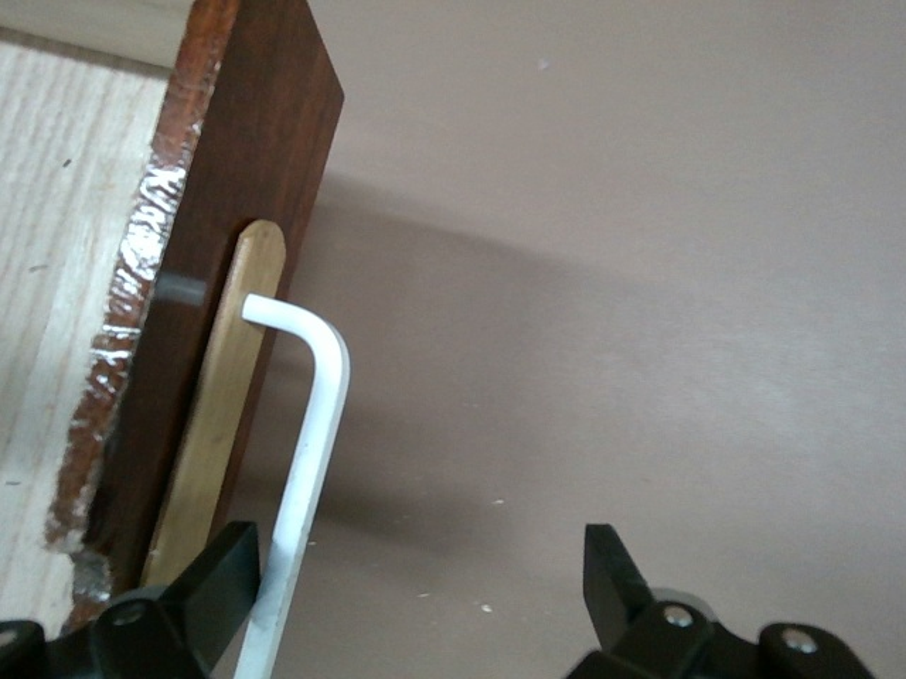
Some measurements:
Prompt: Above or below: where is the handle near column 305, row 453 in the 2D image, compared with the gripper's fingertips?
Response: above

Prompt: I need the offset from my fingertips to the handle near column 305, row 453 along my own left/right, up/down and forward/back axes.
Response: 2.7 centimetres to the left, then 3.8 centimetres up, then 2.7 centimetres back

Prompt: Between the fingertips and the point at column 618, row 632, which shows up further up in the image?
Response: the fingertips

